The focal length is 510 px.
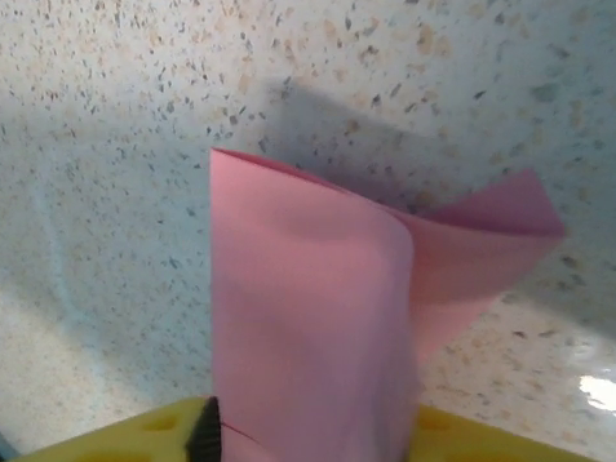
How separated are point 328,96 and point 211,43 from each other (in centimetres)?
4.3

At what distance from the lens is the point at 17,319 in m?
0.33

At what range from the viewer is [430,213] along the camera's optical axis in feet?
0.38

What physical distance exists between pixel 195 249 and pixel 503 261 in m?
0.11

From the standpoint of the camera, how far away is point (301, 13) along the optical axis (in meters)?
0.12

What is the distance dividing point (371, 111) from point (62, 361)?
0.26 metres

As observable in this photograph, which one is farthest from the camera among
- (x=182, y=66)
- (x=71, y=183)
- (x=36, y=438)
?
(x=36, y=438)

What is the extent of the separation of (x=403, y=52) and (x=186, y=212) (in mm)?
95

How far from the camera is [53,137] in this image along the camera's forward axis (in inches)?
8.57

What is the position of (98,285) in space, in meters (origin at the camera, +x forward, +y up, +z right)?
(0.234, -0.026, -0.099)

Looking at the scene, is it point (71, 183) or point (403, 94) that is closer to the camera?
point (403, 94)

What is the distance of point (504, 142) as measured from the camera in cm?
10.1

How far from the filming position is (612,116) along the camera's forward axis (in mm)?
89

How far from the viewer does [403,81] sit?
11.1 cm

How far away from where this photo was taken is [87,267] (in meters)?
0.24

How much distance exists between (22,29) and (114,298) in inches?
4.81

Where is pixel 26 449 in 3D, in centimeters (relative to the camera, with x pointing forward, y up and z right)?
(41.8, -18.8, -24.1)

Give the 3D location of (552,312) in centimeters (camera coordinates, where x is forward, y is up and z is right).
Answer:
(10.6, -1.7, 5.0)

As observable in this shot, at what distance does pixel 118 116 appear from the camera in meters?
0.18

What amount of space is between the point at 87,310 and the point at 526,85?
228 mm

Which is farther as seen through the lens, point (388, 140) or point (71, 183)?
point (71, 183)

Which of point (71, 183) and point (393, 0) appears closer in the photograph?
point (393, 0)

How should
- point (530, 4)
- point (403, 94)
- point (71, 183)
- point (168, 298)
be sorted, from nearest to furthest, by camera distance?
point (530, 4) → point (403, 94) → point (168, 298) → point (71, 183)
